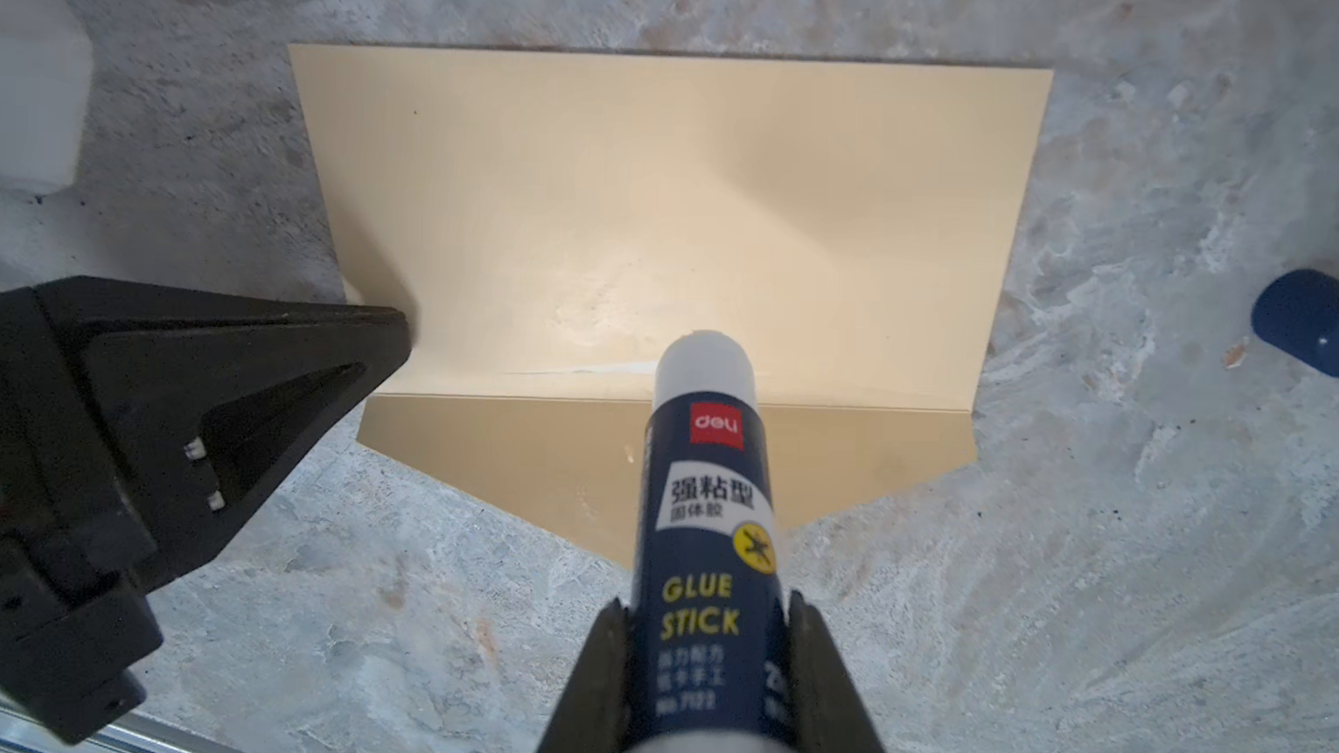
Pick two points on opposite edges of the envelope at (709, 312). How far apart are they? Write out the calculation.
Physical size: about 21.4 cm
Endpoints: (364, 301), (993, 322)
Size in the image = sqrt((993 - 364)^2 + (322 - 301)^2) = 629 px
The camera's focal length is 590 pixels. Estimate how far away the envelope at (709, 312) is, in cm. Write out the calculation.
Distance = focal length * physical size / size in the image = 590 * 21.4 / 629 = 20.1 cm
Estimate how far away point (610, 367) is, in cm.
20.9
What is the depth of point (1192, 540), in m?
0.24
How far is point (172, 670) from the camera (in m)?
0.27
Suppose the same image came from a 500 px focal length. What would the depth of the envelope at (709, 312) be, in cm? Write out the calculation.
Distance = focal length * physical size / size in the image = 500 * 21.4 / 629 = 17.0 cm
